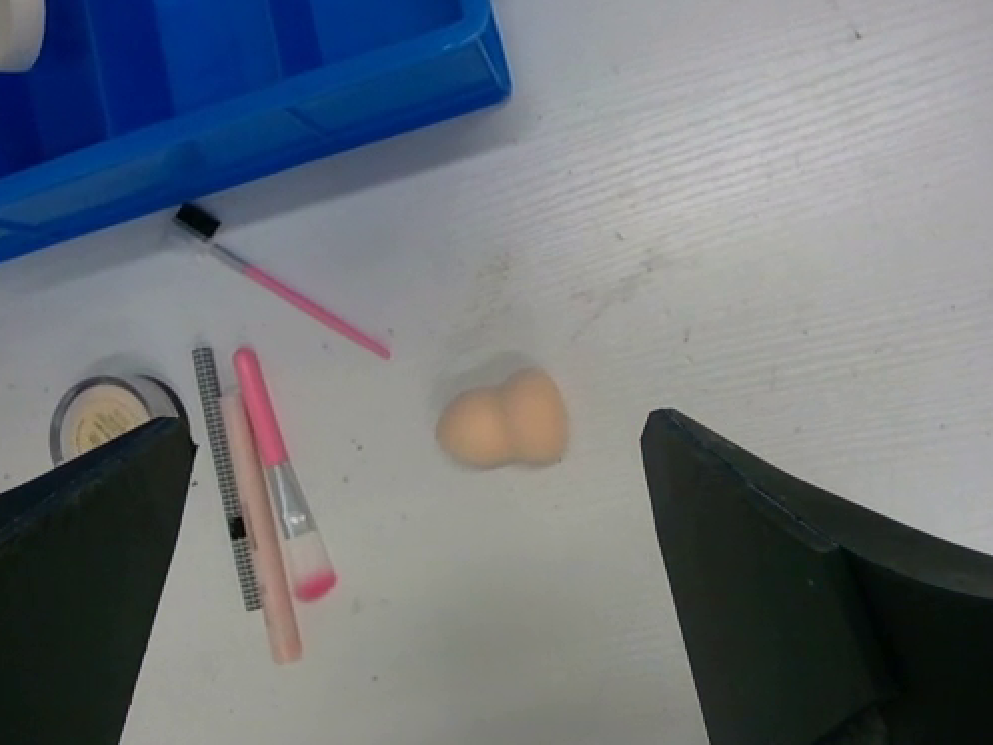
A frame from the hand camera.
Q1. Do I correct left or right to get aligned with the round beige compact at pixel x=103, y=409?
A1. left

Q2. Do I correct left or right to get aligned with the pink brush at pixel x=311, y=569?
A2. left

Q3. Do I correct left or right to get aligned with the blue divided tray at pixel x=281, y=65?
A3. left

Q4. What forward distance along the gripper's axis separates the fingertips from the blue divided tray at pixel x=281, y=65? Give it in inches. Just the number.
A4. 8.3

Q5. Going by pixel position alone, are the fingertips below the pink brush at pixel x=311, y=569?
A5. no

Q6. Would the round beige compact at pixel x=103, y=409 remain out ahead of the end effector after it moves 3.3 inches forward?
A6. yes

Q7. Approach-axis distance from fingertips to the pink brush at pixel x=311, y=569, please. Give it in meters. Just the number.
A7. 0.071

